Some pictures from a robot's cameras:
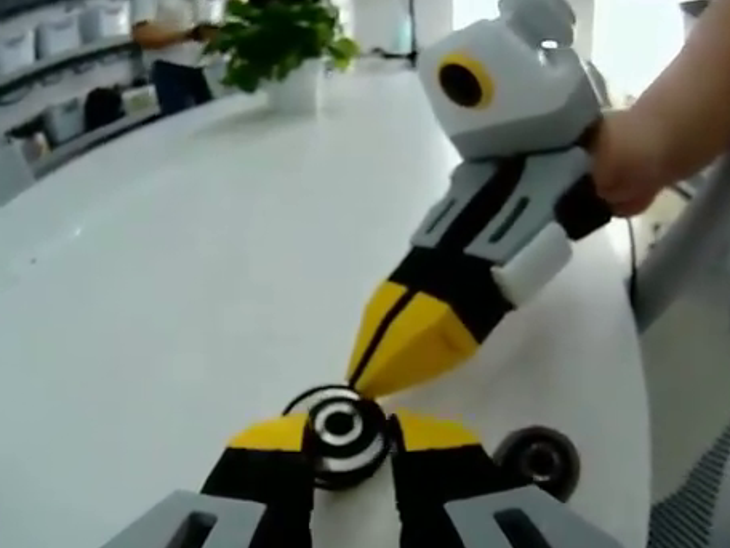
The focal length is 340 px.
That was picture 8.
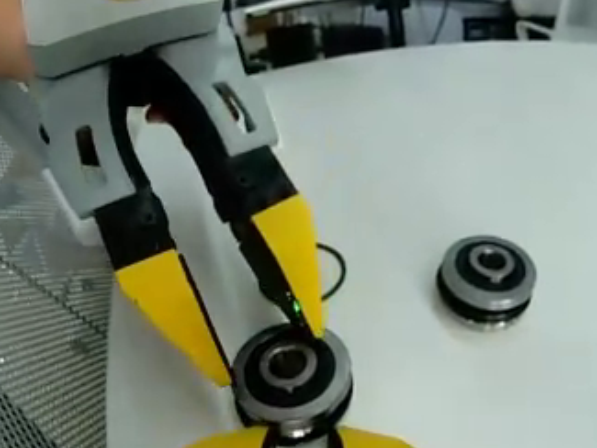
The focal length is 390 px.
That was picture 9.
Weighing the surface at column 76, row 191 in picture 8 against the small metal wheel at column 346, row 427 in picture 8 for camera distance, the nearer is the small metal wheel at column 346, row 427 in picture 8.
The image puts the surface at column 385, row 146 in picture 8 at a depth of 47.6 cm.
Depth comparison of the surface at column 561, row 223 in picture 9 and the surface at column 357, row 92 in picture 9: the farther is the surface at column 357, row 92 in picture 9.
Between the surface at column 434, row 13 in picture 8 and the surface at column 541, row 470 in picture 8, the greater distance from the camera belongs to the surface at column 434, row 13 in picture 8.
